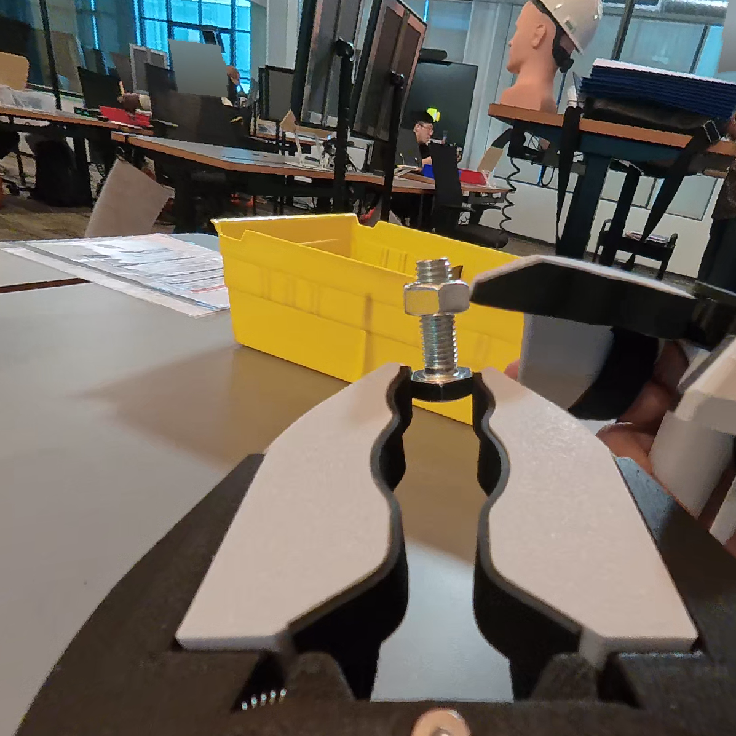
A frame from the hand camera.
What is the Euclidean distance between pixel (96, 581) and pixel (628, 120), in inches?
67.1 inches
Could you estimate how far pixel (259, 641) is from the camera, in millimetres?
64 millimetres
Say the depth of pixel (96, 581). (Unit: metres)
0.221 metres
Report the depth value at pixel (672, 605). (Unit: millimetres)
59 millimetres
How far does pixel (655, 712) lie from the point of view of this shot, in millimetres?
48 millimetres
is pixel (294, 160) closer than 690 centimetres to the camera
Yep
